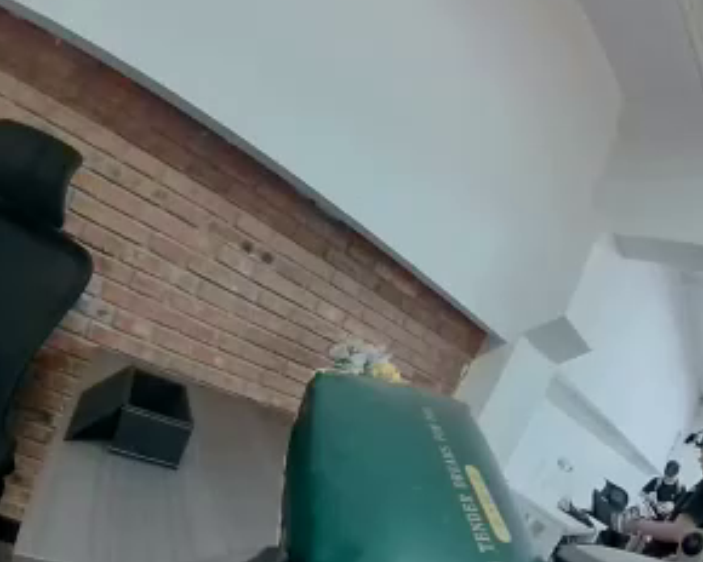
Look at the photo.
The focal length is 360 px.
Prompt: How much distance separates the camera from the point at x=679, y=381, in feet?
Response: 8.7 feet

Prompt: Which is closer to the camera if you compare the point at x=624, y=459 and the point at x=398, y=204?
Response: the point at x=398, y=204

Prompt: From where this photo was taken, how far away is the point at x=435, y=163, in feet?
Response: 3.8 feet

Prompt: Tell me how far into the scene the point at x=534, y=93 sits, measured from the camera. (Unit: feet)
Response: 4.3 feet

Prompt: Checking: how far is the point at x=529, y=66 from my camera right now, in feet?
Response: 4.2 feet

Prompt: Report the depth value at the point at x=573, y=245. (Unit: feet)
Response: 4.6 feet

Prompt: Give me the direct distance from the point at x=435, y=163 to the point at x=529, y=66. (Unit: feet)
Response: 2.1 feet

